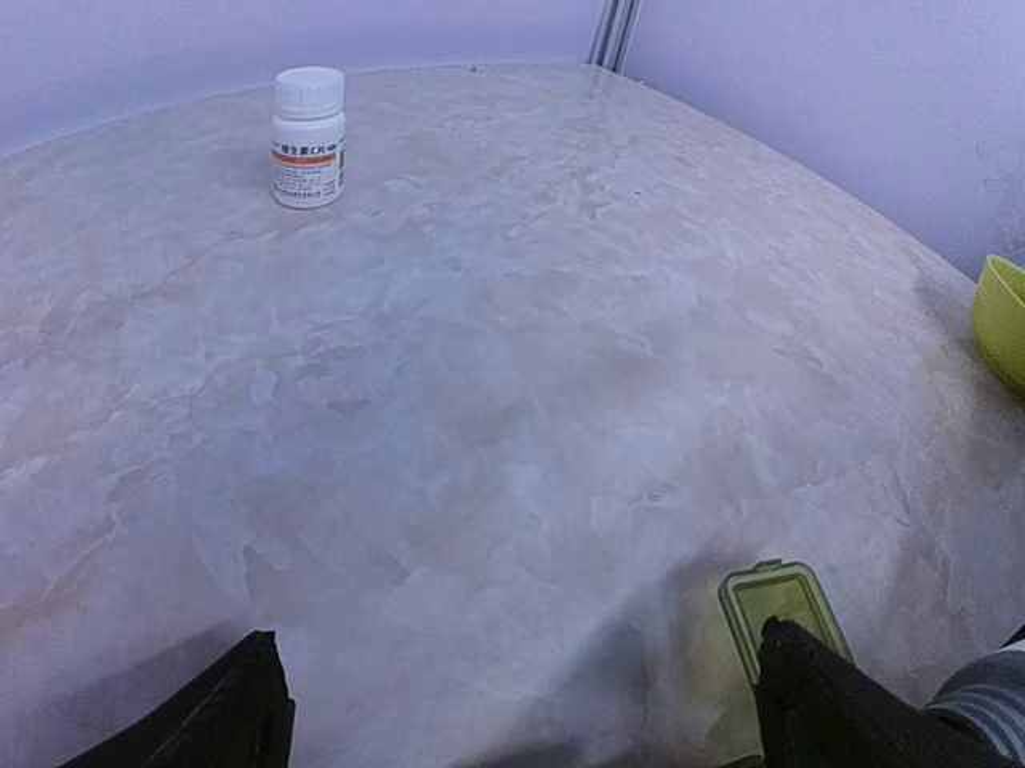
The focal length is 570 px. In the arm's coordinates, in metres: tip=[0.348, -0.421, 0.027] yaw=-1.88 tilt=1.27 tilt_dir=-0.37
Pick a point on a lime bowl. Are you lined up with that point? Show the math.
Lime bowl: pixel (1003, 320)
Going straight down, the gripper lands at: (500, 694)
Error right in the image ≈ 0.286 m
Error up in the image ≈ 0.164 m
Image right, in the arm's axes = (cos(yaw), sin(yaw)) = (cos(-1.88), sin(-1.88)) = (-0.304, -0.953)
Image up, in the arm's axes = (-sin(yaw), cos(yaw)) = (0.953, -0.304)
Move = error right · image right + error up · image up = 0.286 · (-0.304, -0.953) + 0.164 · (0.953, -0.304) = (0.069, -0.322) m
Target = tip + move = (0.348, -0.421) + (0.069, -0.322) = (0.417, -0.743) m
Distance to move = √(0.069² + (-0.322)²) = 0.329 m
Lined up (within 0.02 m)? 0.329 ≥ 0.02, so no
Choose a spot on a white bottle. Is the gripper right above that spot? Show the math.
White bottle: pixel (309, 138)
Going straight down, the gripper lands at: (500, 694)
Error right in the image ≈ -0.089 m
Error up in the image ≈ 0.190 m
Image right, in the arm's axes = (cos(yaw), sin(yaw)) = (cos(-1.88), sin(-1.88)) = (-0.304, -0.953)
Image up, in the arm's axes = (-sin(yaw), cos(yaw)) = (0.953, -0.304)
Move = error right · image right + error up · image up = -0.089 · (-0.304, -0.953) + 0.190 · (0.953, -0.304) = (0.208, 0.027) m
Target = tip + move = (0.348, -0.421) + (0.208, 0.027) = (0.556, -0.394) m
Distance to move = √(0.208² + 0.027²) = 0.210 m
Lined up (within 0.02 m)? 0.210 ≥ 0.02, so no
